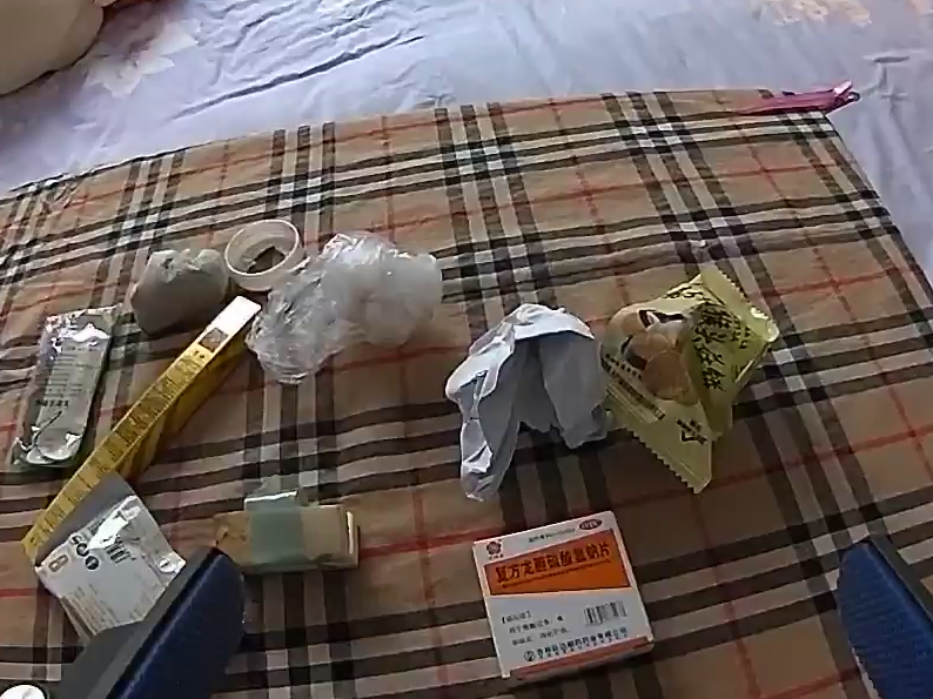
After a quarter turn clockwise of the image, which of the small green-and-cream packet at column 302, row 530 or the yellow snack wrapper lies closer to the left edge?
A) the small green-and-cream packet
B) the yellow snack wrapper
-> A
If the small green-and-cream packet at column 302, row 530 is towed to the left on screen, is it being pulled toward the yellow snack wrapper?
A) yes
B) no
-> B
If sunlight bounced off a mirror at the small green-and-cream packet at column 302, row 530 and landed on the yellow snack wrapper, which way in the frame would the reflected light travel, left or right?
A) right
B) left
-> A
